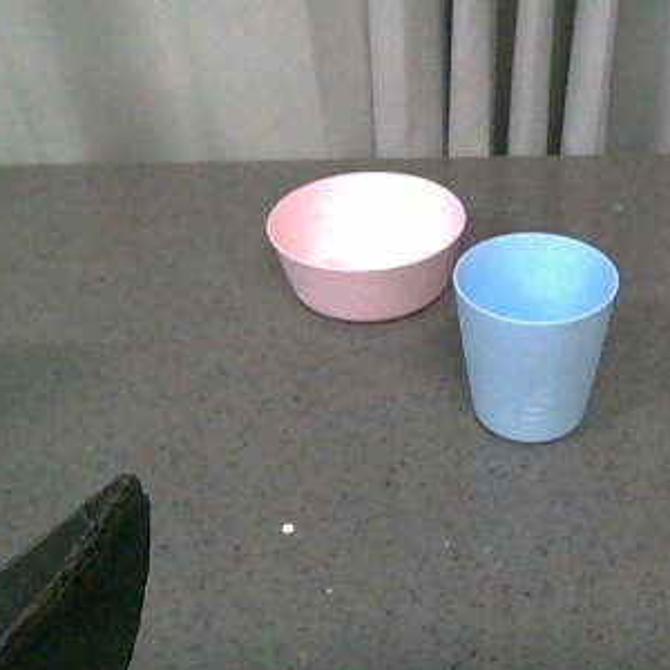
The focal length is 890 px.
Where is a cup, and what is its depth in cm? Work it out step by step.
Pixel: (537, 295)
Edge pixels: (536, 233), (536, 441)
Size in the image = 441 − 233 = 208 px
Physical size ≈ 10.3 cm
Depth = focal length × physical size / size in the image = 890 × 10.3 / 208 = 44.1 cm
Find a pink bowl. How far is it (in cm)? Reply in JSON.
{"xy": [367, 242], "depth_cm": 59.7}
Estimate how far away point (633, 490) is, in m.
0.413
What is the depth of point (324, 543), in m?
0.388
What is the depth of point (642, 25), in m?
0.679
